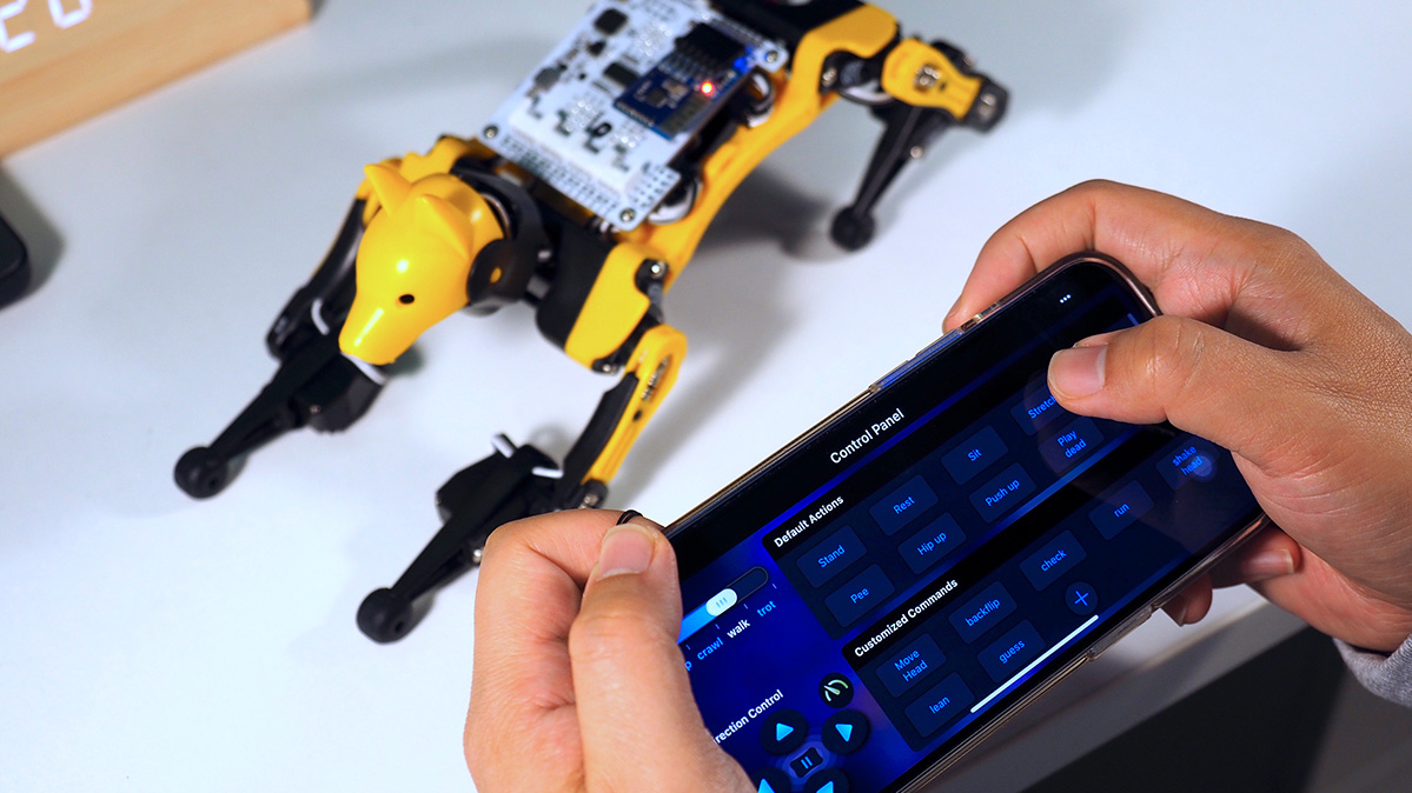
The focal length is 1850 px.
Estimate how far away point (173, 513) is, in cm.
45.9
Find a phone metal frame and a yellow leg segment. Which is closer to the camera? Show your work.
Phone metal frame: at (1101, 637), depth ≈ 37.0 cm
Yellow leg segment: at (645, 394), depth ≈ 44.4 cm
Compare the depths: 37.0 < 44.4
Closer to the camera: phone metal frame
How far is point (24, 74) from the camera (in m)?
0.505
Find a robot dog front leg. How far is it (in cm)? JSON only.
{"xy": [526, 484], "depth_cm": 44.7}
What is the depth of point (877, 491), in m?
0.367
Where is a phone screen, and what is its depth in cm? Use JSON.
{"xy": [937, 552], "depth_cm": 36.8}
